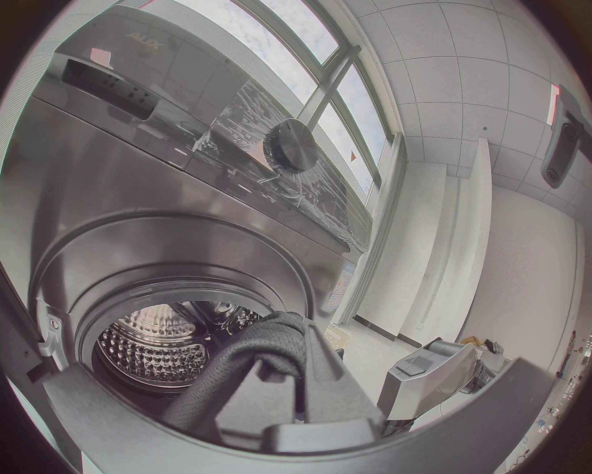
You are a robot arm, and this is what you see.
> Guess how far the washing machine at [213, 102] is from the lens. Give it in m.
That's 0.10 m.
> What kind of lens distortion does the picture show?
Strong fisheye curving
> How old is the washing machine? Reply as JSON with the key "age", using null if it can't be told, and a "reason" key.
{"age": null, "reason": "The photo does not show how old the machine is."}
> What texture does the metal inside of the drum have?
It is covered with small raised bumps.
> How far apart, point to point, are the spot at [391, 235] and the washing machine at [213, 102] in m?
It comes to 2.49 m.
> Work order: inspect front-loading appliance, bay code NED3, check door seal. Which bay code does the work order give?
The work order gives the bay code NED3.
